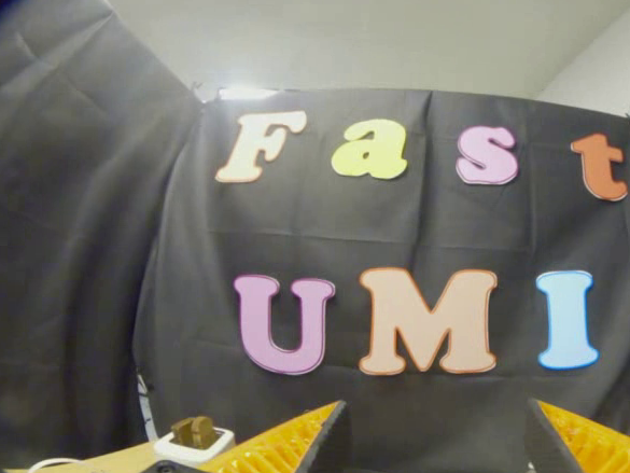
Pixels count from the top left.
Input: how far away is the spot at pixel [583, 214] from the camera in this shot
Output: around 32.6 inches
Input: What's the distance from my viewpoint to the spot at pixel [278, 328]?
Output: around 38.7 inches
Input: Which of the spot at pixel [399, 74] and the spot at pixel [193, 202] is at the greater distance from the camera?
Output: the spot at pixel [399, 74]
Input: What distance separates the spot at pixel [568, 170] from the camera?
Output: around 35.3 inches
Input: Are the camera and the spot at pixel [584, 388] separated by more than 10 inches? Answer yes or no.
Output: yes
